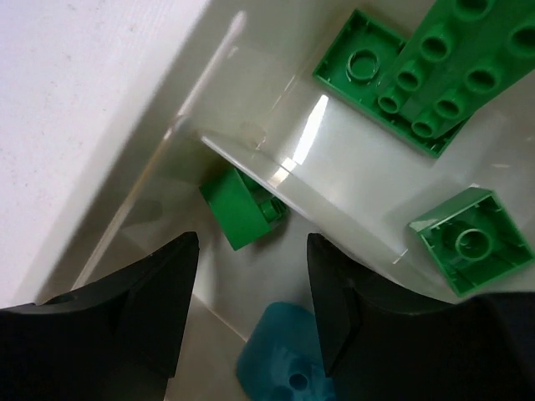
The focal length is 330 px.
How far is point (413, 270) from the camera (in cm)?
15.3
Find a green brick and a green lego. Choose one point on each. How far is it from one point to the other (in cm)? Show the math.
Green brick: pixel (364, 50), depth ≈ 13.4 cm
Green lego: pixel (469, 233), depth ≈ 13.1 cm
Offset in the image plane ≈ 8.6 cm
Depth offset = 13.4 - 13.1 = 0.3 cm
Straight-line distance = sqrt(offset in the image plane^2 + depth offset^2) = sqrt(8.6^2 + 0.3^2) = 8.6 cm
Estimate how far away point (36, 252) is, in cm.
21.1
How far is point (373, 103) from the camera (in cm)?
13.9
